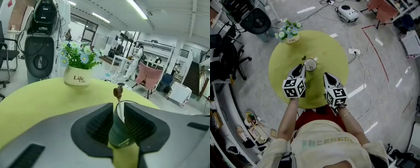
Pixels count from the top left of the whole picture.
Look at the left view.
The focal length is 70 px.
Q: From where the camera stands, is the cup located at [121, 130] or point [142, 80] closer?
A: The cup located at [121, 130] is closer.
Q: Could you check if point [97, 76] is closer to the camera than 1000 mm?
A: No
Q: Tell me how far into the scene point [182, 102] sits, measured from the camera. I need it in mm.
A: About 1649 mm.
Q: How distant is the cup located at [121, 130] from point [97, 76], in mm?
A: The distance is about 2305 mm.
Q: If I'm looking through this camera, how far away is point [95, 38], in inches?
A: 161.0 in.
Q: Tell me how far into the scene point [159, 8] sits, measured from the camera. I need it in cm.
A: I'd say 118.0 cm.
